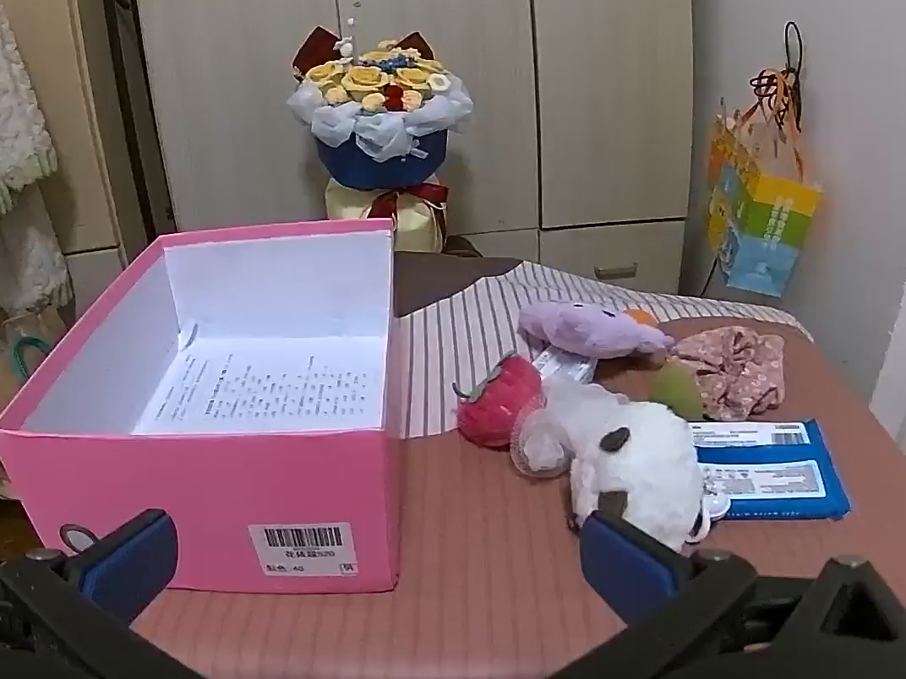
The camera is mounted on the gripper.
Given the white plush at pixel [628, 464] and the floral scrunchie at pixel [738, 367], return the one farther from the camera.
the floral scrunchie
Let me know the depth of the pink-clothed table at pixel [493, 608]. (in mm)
About 310mm.
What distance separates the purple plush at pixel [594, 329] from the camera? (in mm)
It's 442mm away.
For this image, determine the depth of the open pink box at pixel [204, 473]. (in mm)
Roughly 281mm.
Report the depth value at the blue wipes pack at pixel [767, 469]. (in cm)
Depth: 34.7cm.
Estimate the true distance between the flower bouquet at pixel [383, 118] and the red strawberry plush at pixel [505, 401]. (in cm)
They're about 56.8cm apart.
